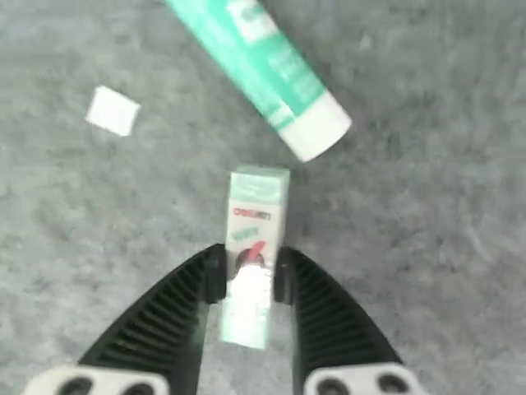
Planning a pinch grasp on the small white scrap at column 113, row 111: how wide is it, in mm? 17
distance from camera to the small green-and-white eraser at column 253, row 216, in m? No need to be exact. 0.12
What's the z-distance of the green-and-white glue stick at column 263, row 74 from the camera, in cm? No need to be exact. 11
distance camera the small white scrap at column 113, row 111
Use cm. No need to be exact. 13
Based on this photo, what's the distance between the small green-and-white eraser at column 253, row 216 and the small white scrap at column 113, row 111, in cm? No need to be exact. 6
